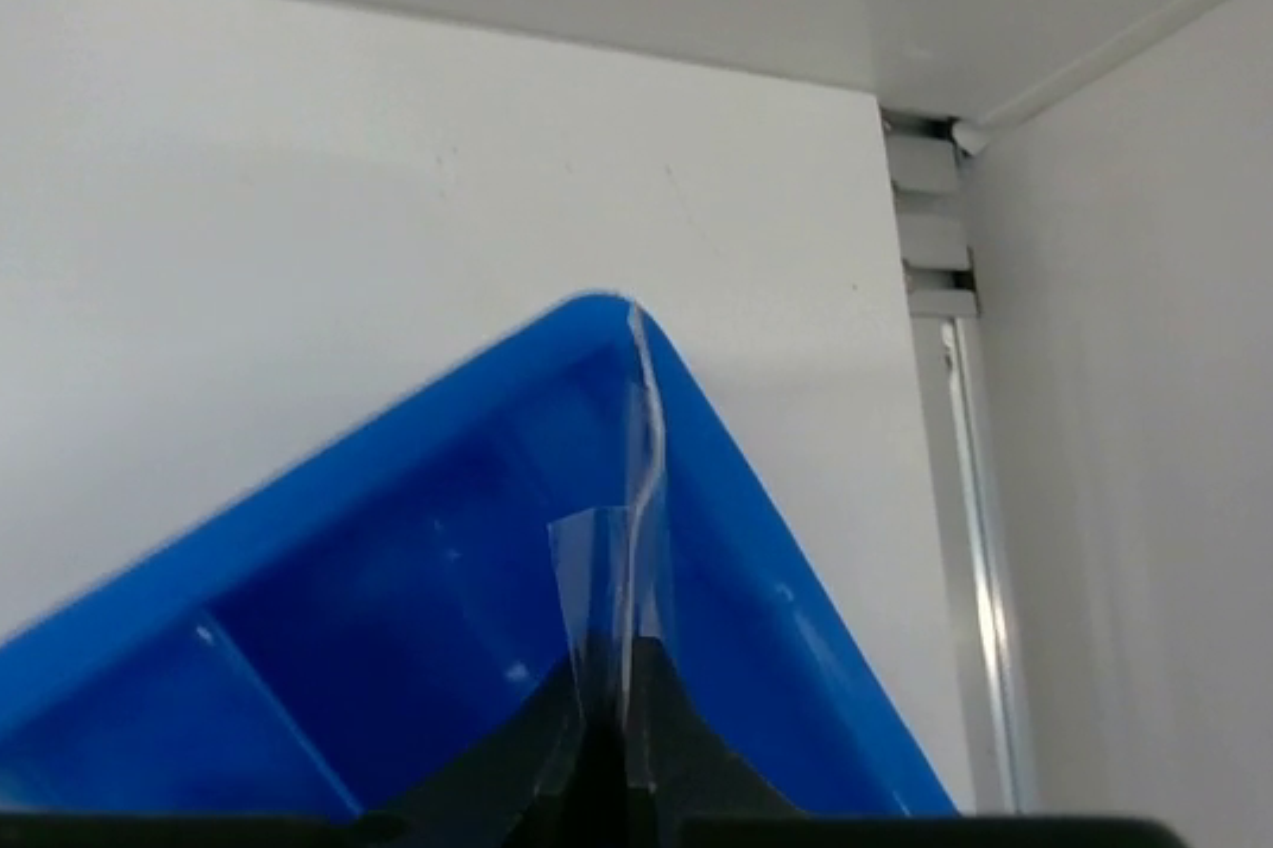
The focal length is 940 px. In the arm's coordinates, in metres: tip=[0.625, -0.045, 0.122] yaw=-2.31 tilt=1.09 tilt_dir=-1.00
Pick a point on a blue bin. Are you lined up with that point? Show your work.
Blue bin: at (319, 644)
Where the gripper would land if lowered straight down: (472, 665)
Error right in the picture ≈ -0.037 m
Error up in the picture ≈ 0.005 m
Picture right, in the arm's axes = (cos(yaw), sin(yaw)) = (cos(-2.31), sin(-2.31)) = (-0.674, -0.739)
Picture up, in the arm's axes = (-sin(yaw), cos(yaw)) = (0.739, -0.674)
Move = error right * picture right + error up * picture up = -0.037 * (-0.674, -0.739) + 0.005 * (0.739, -0.674) = (0.029, 0.024) m
Goal = tip + move = (0.625, -0.045) + (0.029, 0.024) = (0.654, -0.021) m
Distance to move = sqrt(0.029^2 + 0.024^2) = 0.038 m
Lined up (within 0.02 m)? 0.038 >= 0.02, so no
